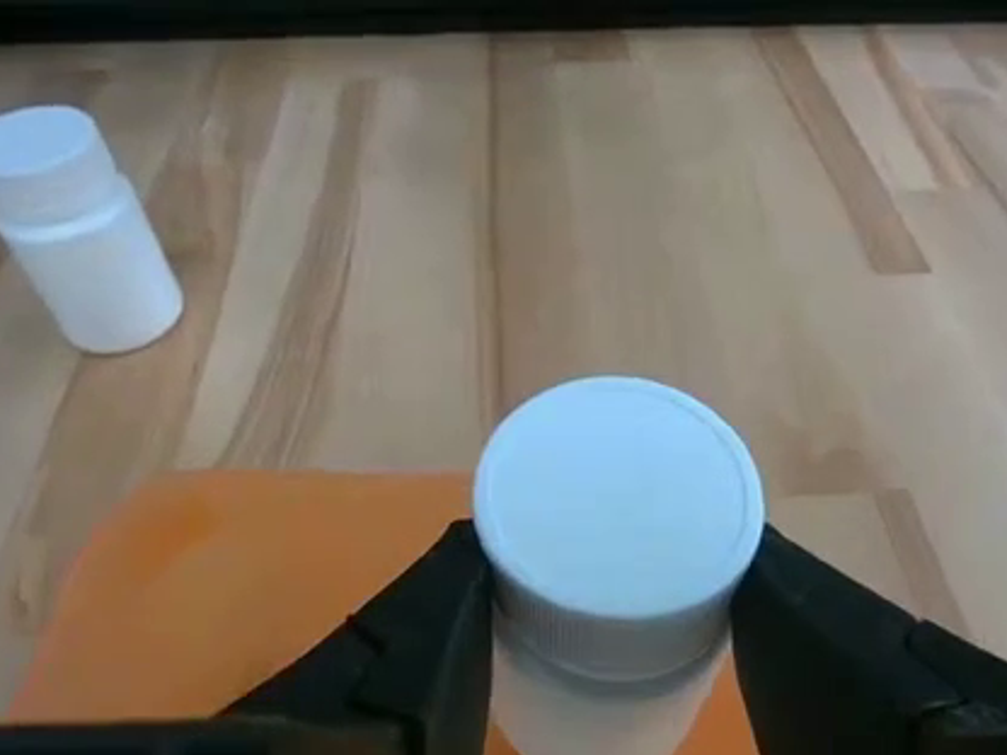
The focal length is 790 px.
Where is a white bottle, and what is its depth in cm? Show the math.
Position in the image: (618, 482)
Endpoints: (497, 581), (737, 581)
Size in the image = 737 - 497 = 240 px
Real size ≈ 2.7 cm
Depth = focal length * real size / size in the image = 790 * 2.7 / 240 = 8.9 cm
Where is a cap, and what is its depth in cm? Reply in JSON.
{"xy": [37, 153], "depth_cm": 22.0}
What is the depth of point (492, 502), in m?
0.09
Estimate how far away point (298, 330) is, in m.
0.27
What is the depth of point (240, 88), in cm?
37.6
